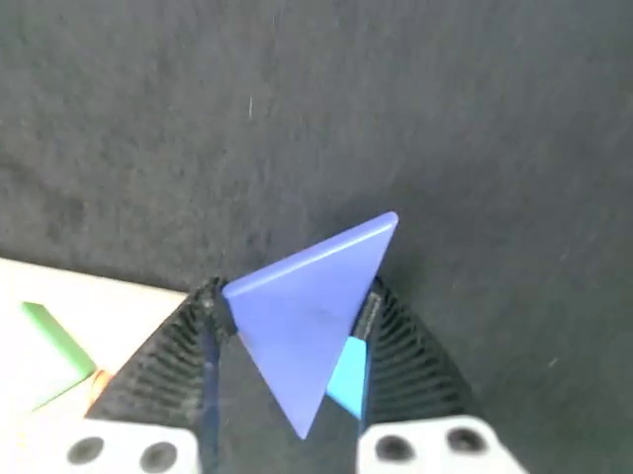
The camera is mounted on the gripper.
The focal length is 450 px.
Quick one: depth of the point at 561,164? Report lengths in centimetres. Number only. 15.9
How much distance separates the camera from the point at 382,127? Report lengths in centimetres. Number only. 15.5
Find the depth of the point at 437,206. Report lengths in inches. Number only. 6.4
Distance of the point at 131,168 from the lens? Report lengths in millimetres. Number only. 157
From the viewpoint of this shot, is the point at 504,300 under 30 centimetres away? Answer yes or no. yes
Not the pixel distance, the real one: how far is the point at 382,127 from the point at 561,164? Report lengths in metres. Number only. 0.065
